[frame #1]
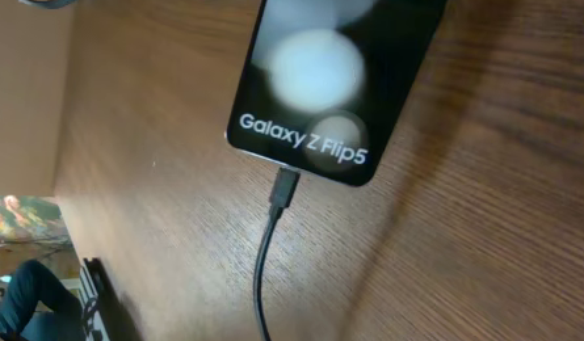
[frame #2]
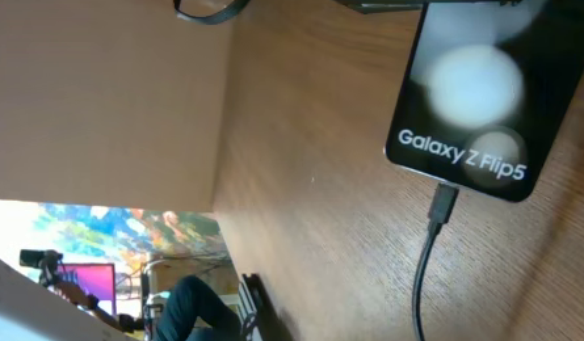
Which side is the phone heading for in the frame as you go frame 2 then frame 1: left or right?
left
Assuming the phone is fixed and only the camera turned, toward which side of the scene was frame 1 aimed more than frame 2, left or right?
right
